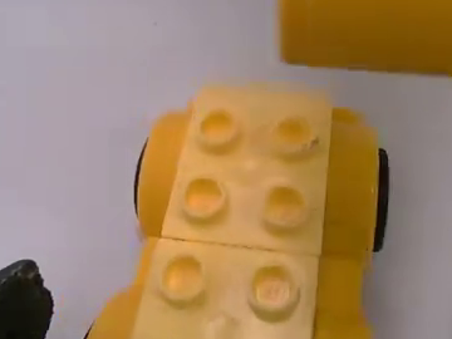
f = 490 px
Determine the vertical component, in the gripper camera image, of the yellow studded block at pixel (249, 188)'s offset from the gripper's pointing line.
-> 0.015 meters up.
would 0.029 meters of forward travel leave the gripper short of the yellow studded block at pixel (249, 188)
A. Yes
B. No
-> B. No
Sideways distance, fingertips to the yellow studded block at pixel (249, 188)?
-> 0.006 meters to the left.
